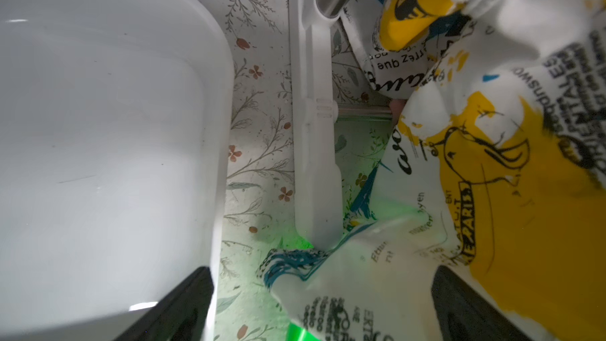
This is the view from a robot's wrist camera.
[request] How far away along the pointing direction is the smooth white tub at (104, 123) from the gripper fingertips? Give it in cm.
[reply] 9.1 cm or so.
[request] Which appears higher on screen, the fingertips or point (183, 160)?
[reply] Point (183, 160) is higher in the photo.
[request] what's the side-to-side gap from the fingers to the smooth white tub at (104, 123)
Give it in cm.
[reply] 15.6 cm left, roughly.
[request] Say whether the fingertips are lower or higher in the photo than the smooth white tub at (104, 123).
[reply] In the photo, the fingertips appear lower than the smooth white tub at (104, 123).
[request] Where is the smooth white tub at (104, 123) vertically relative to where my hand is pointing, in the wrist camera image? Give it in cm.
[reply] Offset is 3.1 cm up.
